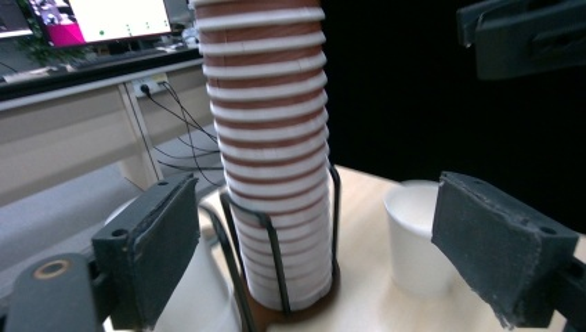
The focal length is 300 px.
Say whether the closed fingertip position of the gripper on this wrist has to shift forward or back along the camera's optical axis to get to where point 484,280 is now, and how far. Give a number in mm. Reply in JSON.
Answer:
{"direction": "back", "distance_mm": 37}

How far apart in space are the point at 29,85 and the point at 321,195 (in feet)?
3.108

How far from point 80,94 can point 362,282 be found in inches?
56.53

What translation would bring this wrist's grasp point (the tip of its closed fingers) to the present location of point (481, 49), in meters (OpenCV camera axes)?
(0.068, -0.056, 0.009)

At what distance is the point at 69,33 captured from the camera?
4.723 feet

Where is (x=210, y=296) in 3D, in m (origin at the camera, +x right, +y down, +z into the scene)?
(-0.059, 0.093, 0.212)

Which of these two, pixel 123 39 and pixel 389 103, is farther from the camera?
pixel 123 39

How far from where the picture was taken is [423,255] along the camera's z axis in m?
0.252

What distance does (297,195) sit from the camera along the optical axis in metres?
0.223

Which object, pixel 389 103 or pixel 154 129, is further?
pixel 154 129

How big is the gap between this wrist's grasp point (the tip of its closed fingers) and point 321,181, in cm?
12.0

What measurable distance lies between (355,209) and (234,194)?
228 millimetres

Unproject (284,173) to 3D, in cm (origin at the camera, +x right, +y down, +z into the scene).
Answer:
(-0.6, 0.5, 21.2)

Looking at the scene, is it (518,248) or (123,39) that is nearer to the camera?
(518,248)

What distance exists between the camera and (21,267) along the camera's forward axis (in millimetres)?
1351

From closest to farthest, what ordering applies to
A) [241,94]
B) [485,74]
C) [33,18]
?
[485,74] → [241,94] → [33,18]

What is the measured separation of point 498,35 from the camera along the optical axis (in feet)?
0.375

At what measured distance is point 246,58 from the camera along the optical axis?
17.8 cm

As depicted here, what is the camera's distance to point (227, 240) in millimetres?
203

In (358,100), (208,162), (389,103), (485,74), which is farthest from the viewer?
(208,162)

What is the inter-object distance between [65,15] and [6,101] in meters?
0.878

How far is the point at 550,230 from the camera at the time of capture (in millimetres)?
63

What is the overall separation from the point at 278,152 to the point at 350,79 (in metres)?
0.469

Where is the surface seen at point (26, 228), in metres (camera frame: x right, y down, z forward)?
(-1.437, 0.337, 1.607)

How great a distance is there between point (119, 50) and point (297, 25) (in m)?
1.836

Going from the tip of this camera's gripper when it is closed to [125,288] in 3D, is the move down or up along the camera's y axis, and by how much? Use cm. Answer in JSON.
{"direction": "down", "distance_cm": 1.9}

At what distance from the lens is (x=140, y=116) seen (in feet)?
4.756
